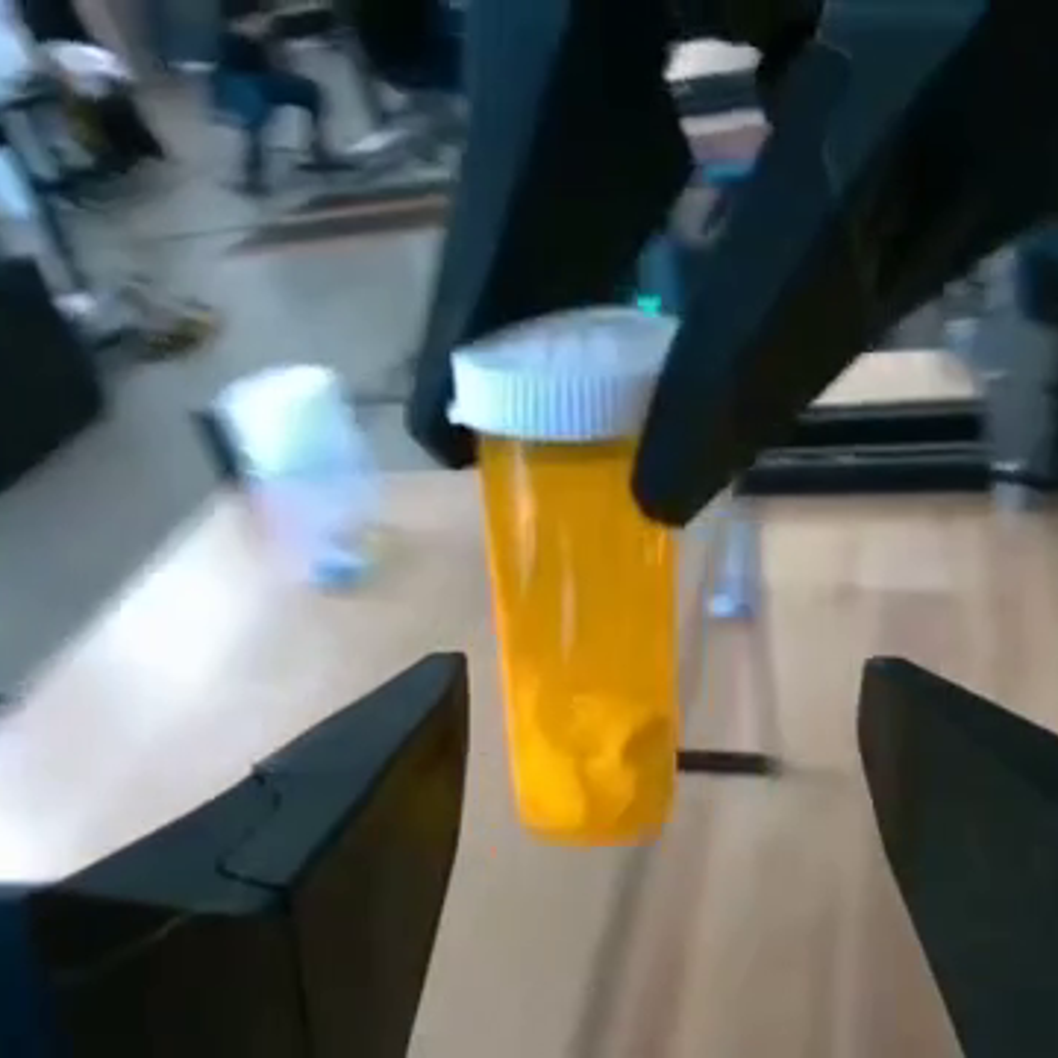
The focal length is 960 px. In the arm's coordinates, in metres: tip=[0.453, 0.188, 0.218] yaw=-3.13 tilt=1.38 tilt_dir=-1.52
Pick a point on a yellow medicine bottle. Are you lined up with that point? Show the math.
Yellow medicine bottle: at (553, 380)
Where the gripper would land if it went straight down: below the picture
Error right in the picture: about -0.007 m
Error up in the picture: about 0.014 m
Picture right, in the arm's axes = (cos(yaw), sin(yaw)) = (cos(-3.13), sin(-3.13)) = (-1.000, -0.012)
Picture up, in the arm's axes = (-sin(yaw), cos(yaw)) = (0.012, -1.000)
Move = error right * picture right + error up * picture up = -0.007 * (-1.000, -0.012) + 0.014 * (0.012, -1.000) = (0.007, -0.014) m
New position = tip + move = (0.453, 0.188) + (0.007, -0.014) = (0.460, 0.174) m
Length of the move = sqrt(0.007^2 + (-0.014)^2) = 0.016 m
Lined up (within 0.02 m)? 0.016 < 0.02, so yes
